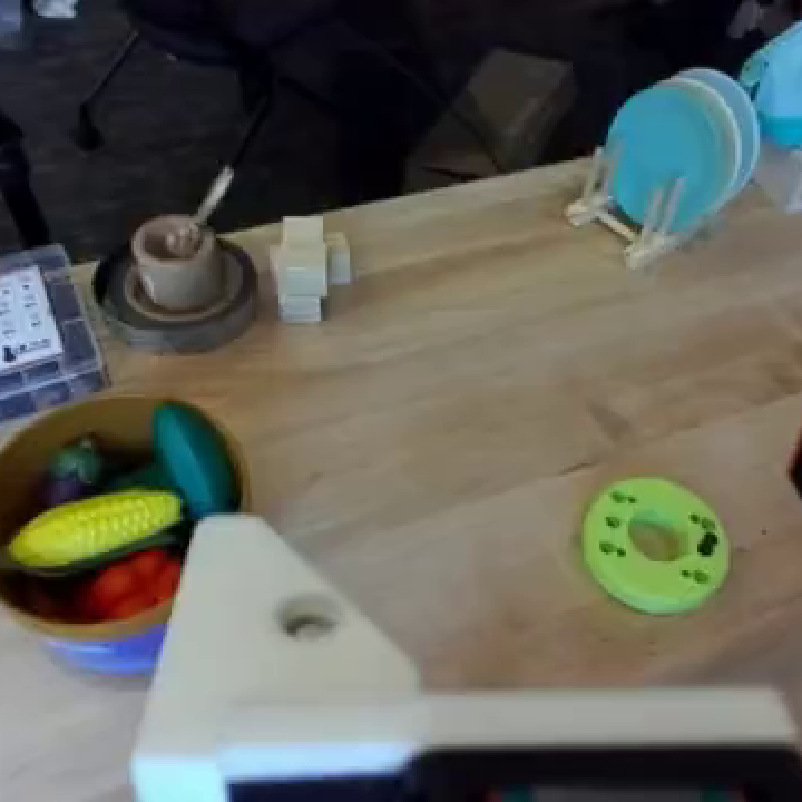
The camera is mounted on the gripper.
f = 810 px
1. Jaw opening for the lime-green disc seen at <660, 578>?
0.088 m or so.
